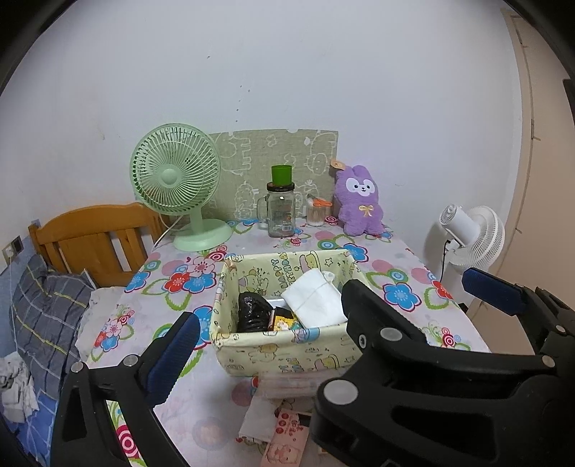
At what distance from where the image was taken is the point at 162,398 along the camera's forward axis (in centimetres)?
6.4

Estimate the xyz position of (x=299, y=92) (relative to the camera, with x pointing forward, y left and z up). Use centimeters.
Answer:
(52.7, -2.8, 46.5)

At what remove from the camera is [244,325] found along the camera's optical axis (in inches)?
11.94

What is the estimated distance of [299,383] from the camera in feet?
0.744

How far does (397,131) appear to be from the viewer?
0.604 metres

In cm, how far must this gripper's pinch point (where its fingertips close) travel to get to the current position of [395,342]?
8.0

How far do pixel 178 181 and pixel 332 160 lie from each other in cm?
45.4

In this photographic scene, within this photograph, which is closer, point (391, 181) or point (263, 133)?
point (263, 133)

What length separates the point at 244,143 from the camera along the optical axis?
595 millimetres

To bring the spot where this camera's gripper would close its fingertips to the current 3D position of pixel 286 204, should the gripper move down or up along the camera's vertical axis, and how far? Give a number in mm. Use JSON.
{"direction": "up", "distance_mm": 154}

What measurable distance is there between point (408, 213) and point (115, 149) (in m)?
1.103

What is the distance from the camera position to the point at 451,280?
1008mm

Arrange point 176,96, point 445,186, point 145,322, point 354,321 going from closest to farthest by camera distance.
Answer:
point 354,321 → point 145,322 → point 176,96 → point 445,186

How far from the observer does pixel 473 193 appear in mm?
742

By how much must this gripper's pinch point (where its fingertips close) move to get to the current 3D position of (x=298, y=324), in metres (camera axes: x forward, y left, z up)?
(0.172, -0.012, -0.069)

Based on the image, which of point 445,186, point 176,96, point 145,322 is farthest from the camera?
point 445,186

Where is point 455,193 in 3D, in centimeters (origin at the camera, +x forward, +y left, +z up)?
(73.5, -71.4, 24.7)

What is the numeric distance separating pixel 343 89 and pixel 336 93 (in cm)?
2.7

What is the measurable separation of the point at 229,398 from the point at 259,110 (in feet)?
2.226

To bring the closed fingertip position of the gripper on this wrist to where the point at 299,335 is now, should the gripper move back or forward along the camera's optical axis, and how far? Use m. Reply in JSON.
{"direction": "forward", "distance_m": 0.083}

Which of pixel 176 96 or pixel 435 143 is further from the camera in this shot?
pixel 435 143

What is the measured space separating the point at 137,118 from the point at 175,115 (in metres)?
0.145

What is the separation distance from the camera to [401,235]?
811 millimetres

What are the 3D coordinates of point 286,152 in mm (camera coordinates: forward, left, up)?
(623, 9, 297)

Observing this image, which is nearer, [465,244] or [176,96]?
[176,96]

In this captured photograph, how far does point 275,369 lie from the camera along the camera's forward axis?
0.818ft

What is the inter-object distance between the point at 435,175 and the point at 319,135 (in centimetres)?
48.6
